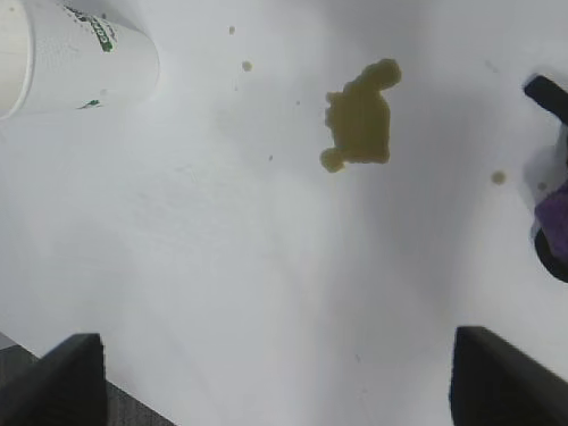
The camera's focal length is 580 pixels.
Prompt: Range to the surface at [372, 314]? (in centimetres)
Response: 35.4 centimetres

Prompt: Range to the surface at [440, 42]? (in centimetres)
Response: 31.6 centimetres

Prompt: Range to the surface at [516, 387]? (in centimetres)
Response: 9.4 centimetres

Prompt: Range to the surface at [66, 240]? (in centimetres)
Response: 53.4 centimetres

